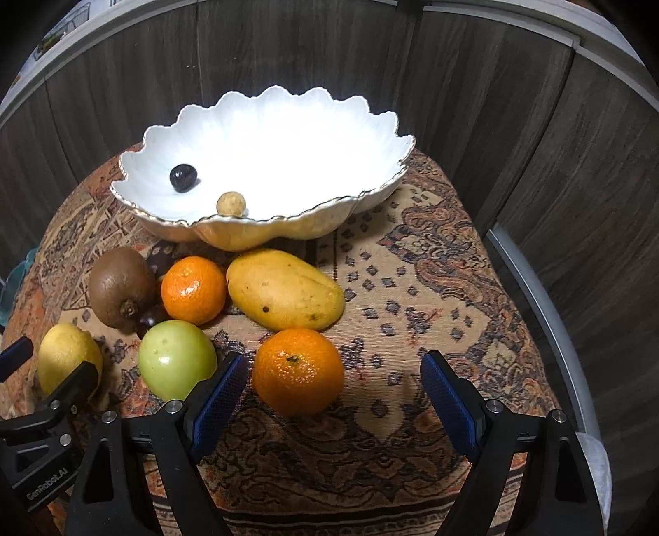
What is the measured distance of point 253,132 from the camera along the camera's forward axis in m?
0.278

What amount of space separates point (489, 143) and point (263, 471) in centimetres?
45.9

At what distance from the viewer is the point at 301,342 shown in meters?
0.118

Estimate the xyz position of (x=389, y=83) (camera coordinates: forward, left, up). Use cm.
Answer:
(44.6, -13.2, 46.9)

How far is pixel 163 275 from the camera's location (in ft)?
0.570

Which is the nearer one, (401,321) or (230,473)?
(230,473)

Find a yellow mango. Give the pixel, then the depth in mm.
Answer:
(284, 289), 140 mm

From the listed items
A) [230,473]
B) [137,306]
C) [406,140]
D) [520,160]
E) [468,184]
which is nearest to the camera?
[230,473]

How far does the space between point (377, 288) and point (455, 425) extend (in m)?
0.120

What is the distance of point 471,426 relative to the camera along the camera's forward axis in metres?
0.061

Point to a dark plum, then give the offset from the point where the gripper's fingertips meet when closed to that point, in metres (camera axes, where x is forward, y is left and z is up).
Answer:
(183, 177), offset (0.077, 0.151, 0.143)

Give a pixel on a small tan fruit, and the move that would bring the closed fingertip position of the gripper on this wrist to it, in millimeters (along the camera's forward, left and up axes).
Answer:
(232, 203), offset (53, 81, 101)

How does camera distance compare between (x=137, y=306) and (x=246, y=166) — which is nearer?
(x=137, y=306)

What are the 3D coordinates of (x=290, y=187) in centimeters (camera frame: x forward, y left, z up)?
(23.5, 4.3, 9.5)

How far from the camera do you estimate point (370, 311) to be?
6.67 inches

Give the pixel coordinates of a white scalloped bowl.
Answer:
(363, 165)

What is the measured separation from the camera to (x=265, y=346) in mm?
122

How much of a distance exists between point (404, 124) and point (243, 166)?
0.424 metres

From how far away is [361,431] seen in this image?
0.416 feet

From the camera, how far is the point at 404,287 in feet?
0.603

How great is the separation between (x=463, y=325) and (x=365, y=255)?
94 mm
